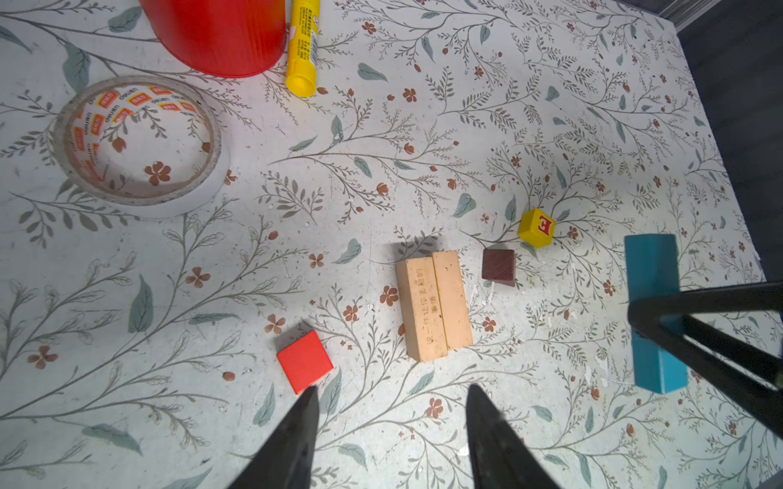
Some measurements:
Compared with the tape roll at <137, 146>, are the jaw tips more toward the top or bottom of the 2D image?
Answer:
The jaw tips are nearer the bottom of the 2D image than the tape roll at <137, 146>.
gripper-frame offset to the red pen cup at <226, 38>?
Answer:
In the end effector's own frame, reaching the red pen cup at <226, 38> takes a move of 121 mm to the left, 125 mm up and 190 mm forward.
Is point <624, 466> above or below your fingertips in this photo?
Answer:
In the photo, point <624, 466> is below the fingertips.
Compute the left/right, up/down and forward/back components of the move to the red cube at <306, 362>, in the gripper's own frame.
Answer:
In the end effector's frame, the offset from the fingertips to the red cube at <306, 362> is 59 mm to the left, 70 mm down and 80 mm forward.
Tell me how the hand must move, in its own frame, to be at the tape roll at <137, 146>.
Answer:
Using the gripper's own axes, the move from the fingertips to the tape roll at <137, 146> is 186 mm to the left, 57 mm up and 154 mm forward.
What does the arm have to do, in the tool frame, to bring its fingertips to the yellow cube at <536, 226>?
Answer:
Move the gripper 155 mm to the right, 26 mm down and 202 mm forward.
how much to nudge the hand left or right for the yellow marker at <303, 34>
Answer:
Maybe 74 mm to the left.
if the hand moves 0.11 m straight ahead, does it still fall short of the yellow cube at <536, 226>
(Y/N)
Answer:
Y
